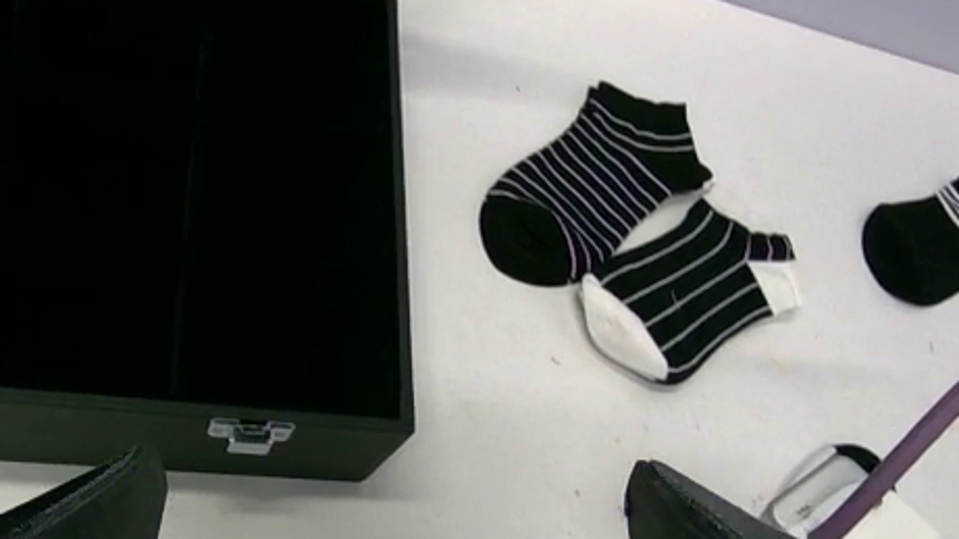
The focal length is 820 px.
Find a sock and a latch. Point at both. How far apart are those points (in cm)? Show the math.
Sock: at (564, 207), depth ≈ 49.5 cm
Latch: at (250, 435), depth ≈ 31.2 cm
Difference in the image plane ≈ 19.7 cm
Depth difference = 49.5 - 31.2 = 18.3 cm
Distance = sqrt(difference in the image plane^2 + depth difference^2) = sqrt(19.7^2 + 18.3^2) = 26.9 cm
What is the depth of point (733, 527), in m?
0.11
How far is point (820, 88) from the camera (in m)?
0.66
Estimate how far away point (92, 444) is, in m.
0.32
